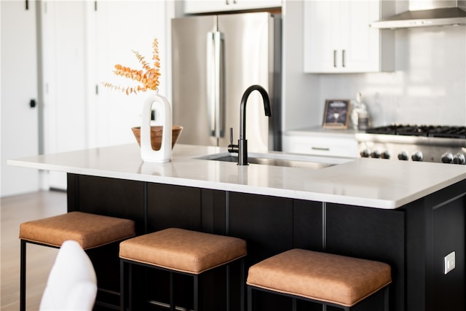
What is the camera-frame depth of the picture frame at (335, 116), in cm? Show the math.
Edge pixels: (336, 99), (336, 129)
Physical size parallel to the image plane ≈ 24.9 cm
Apparent size = 129 − 99 = 30 px
Focal length ≈ 680 px
Distance = focal length × physical size ÷ apparent size = 680 × 24.9 ÷ 30 = 564.4 cm
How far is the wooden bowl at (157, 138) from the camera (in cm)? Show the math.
Edge pixels: (131, 129), (182, 129)
Physical size parallel to the image plane ≈ 27.1 cm
Apparent size = 182 − 131 = 51 px
Distance = focal length × physical size ÷ apparent size = 680 × 27.1 ÷ 51 = 361.3 cm
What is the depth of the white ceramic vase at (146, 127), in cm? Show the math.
Edge pixels: (156, 93), (156, 163)
Physical size parallel to the image plane ≈ 35.3 cm
Apparent size = 163 − 93 = 70 px
Distance = focal length × physical size ÷ apparent size = 680 × 35.3 ÷ 70 = 342.9 cm
